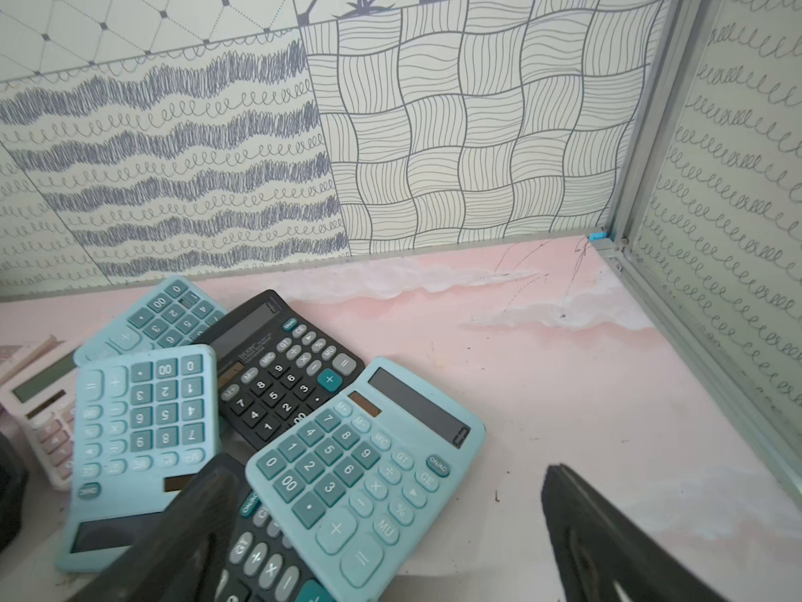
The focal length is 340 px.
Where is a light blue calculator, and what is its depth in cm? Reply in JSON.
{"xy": [355, 481], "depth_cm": 23.2}
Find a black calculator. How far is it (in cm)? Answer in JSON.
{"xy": [284, 366], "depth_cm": 32.9}
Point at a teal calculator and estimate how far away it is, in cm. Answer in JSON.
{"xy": [174, 312], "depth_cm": 35.1}
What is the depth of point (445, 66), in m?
0.381
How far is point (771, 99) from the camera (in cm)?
28.8
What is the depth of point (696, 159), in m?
0.368
